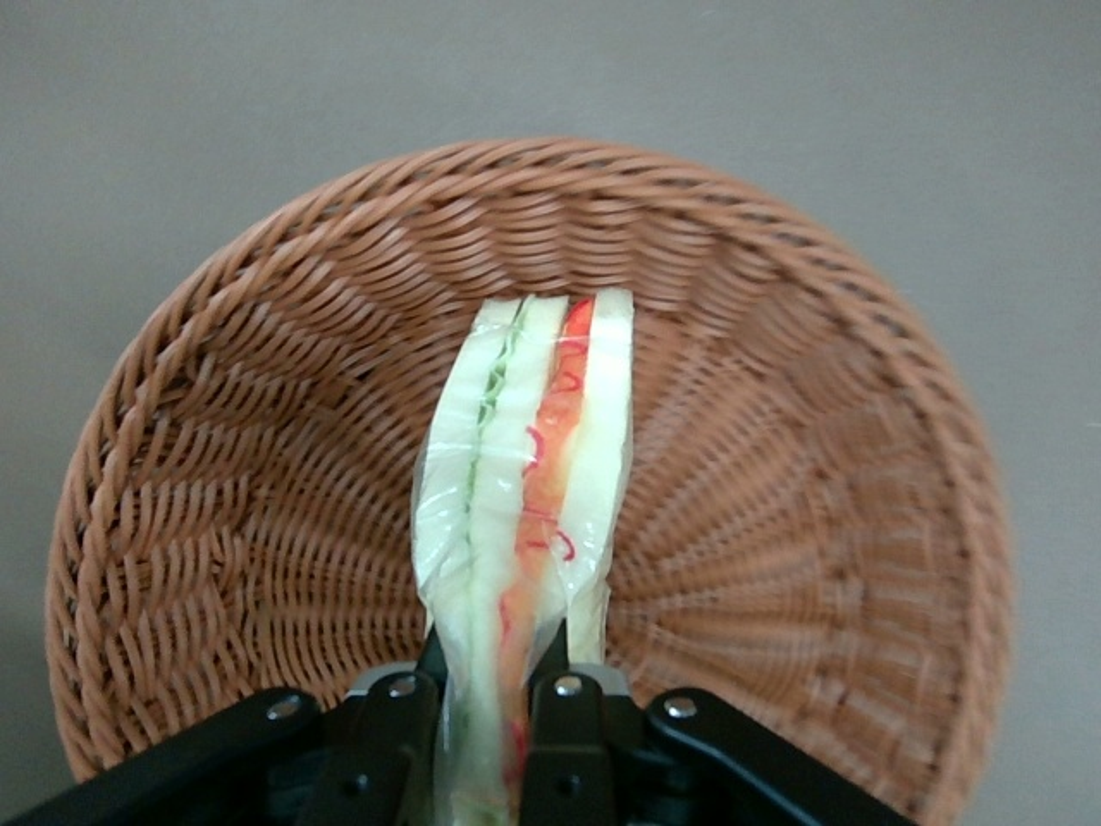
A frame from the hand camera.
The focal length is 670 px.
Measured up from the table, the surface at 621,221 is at 4.4 cm.
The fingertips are 9.2 cm off the table.
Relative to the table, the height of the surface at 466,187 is 5.2 cm.
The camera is 24.7 cm above the table.
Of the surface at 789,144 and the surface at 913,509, the surface at 913,509 is higher.
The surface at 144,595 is 4.0 cm above the table.
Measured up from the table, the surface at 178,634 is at 3.3 cm.
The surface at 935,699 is 4.8 cm above the table.
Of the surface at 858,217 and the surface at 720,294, the surface at 858,217 is lower.
